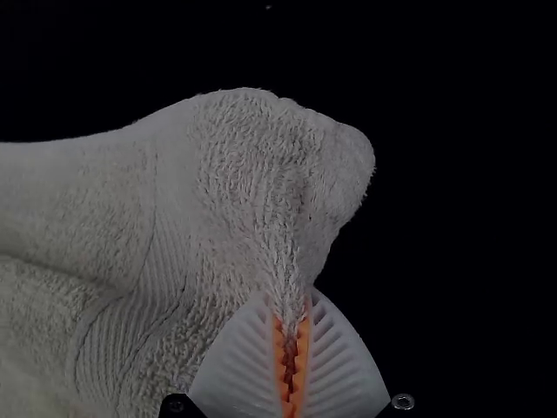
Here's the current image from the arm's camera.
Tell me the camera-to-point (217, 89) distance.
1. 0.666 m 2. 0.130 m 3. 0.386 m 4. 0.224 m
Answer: 4. 0.224 m
